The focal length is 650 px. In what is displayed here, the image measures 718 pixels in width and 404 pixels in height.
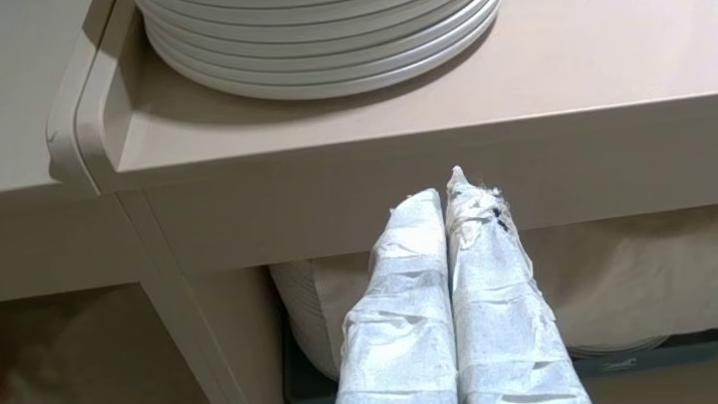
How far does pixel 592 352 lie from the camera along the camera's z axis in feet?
2.332

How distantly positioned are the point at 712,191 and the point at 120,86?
36.8 centimetres

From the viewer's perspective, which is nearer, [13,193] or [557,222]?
[13,193]

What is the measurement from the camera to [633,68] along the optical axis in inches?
14.25

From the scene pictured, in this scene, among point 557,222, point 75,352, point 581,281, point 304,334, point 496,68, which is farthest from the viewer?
point 75,352

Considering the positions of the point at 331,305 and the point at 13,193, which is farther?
the point at 331,305

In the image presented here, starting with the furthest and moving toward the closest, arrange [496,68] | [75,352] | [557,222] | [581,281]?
[75,352] > [581,281] > [557,222] > [496,68]

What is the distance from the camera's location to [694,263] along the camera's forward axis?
1.980ft

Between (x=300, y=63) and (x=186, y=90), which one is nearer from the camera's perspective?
(x=300, y=63)

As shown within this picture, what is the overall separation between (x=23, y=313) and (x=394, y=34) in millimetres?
673

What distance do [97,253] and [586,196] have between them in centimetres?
30.3

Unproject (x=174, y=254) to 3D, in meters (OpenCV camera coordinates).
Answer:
(-0.115, 0.034, 0.408)

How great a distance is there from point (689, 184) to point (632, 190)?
0.039m

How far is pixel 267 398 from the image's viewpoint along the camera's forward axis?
636 millimetres

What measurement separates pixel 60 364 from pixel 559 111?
656mm

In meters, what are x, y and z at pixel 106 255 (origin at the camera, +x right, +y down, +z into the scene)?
(-0.154, 0.034, 0.402)

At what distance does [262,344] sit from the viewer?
0.646m

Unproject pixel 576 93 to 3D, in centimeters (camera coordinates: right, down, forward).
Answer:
(12.0, -5.9, 35.2)

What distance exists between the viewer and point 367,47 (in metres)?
0.340

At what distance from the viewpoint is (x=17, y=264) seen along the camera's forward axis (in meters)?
0.398

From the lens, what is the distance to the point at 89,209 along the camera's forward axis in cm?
36.7

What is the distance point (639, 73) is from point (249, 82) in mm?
217

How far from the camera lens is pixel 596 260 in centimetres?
59.4
